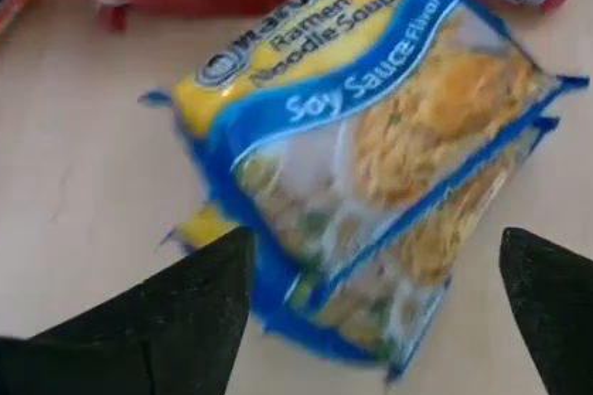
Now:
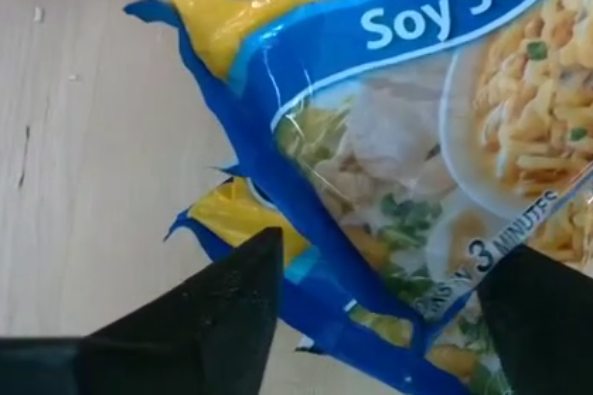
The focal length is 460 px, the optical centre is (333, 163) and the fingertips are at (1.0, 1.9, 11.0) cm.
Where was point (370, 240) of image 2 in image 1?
[287, 239]
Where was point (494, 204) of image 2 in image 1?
[365, 213]
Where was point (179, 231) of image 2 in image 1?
[167, 244]
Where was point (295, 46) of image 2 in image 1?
[245, 119]
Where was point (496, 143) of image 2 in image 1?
[368, 175]
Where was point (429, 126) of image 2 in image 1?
[327, 167]
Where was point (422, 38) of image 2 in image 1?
[322, 114]
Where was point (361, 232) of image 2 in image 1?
[282, 234]
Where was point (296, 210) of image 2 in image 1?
[245, 220]
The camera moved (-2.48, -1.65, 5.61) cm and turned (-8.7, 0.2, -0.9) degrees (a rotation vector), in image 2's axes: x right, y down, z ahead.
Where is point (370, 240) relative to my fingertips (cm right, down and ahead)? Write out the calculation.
Same point in image 1: (287, 239)
Lens distortion: small
Without the rotation = (287, 239) rotated by (8.7, -0.2, 0.9) degrees = (285, 168)
Parallax in x = 285 − 370 = -85 px
Pixels from centre = 285 − 333 = -48 px
Depth = (focal length × move right − pixels from centre × move ahead) / parallax = (460 × (-2.48) − (-48) × 5.61) / (-85) = (-1140.8 − (-269.28)) / (-85) = -871.52 / (-85) = 10.3 cm
Right of the camera = (x − centre x) × depth / focal length = (370 − 333) × 10.3 / 460 = 0.8 cm
Down from the camera = (y − centre y) × depth / focal length = (240 − 163) × 10.3 / 460 = 1.7 cm
From the fingertips = (right, down, depth) − fingertips = (0.8, 1.7, 10.3) − (1.0, 1.9, 11.0) = (-0.2, -0.2, -0.7) cm
Between the fingers? yes
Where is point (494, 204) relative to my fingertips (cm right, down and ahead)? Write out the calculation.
Same point in image 1: (365, 213)
Lens distortion: small
Without the rotation = (365, 213) rotated by (8.7, -0.2, 0.9) degrees = (363, 143)
Parallax in x = 363 − 494 = -131 px
Pixels from centre = 363 − 333 = 30 px
Depth = (focal length × move right − pixels from centre × move ahead) / parallax = (460 × (-2.48) − 30 × 5.61) / (-131) = (-1140.8 − 168.3) / (-131) = -1309.1 / (-131) = 10.0 cm
Right of the camera = (x − centre x) × depth / focal length = (494 − 333) × 10.0 / 460 = 3.5 cm
Down from the camera = (y − centre y) × depth / focal length = (204 − 163) × 10.0 / 460 = 0.9 cm
From the fingertips = (right, down, depth) − fingertips = (3.5, 0.9, 10.0) − (1.0, 1.9, 11.0) = (2.5, -1.0, -1.0) cm
Between the fingers? maybe
